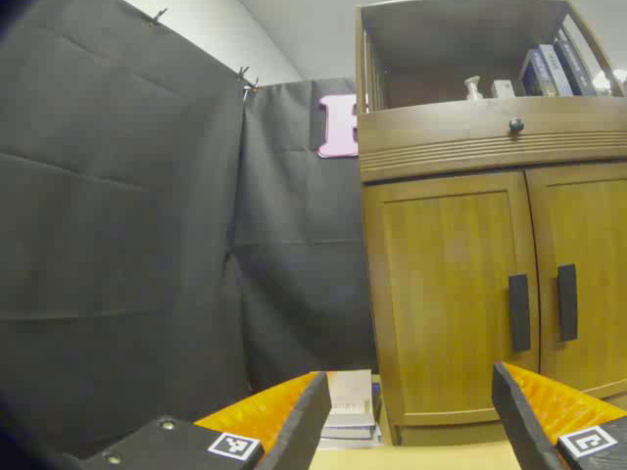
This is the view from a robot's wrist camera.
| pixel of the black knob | x=515, y=125 |
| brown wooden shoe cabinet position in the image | x=510, y=255 |
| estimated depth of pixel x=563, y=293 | 35.6 cm |
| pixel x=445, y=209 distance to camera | 47.2 cm |
